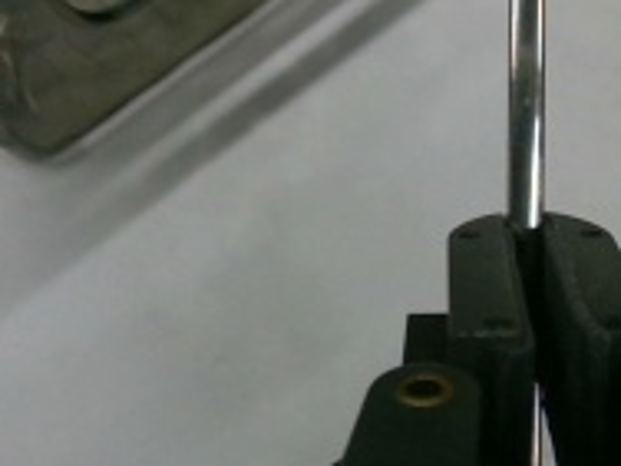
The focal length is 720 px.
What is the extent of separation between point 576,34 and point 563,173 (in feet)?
0.12

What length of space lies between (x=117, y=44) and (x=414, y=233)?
0.255 feet

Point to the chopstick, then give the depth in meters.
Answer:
(526, 28), 0.089 meters

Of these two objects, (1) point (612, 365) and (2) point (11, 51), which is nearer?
(1) point (612, 365)

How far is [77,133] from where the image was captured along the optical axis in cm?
18.5

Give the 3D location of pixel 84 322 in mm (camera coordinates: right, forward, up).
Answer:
(-51, 182, -21)

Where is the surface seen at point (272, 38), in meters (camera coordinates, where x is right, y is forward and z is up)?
(-0.009, 0.190, 0.050)

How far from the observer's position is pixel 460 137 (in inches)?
6.92

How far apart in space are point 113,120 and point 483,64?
0.09m

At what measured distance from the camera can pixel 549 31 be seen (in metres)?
0.18

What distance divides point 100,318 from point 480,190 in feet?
0.31

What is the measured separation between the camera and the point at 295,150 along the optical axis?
183mm

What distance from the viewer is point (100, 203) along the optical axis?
0.19m

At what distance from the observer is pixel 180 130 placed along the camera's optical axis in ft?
0.62

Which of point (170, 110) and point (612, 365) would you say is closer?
point (612, 365)

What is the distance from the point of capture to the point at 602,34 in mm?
175

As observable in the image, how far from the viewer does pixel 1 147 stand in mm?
182

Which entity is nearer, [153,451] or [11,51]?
[11,51]
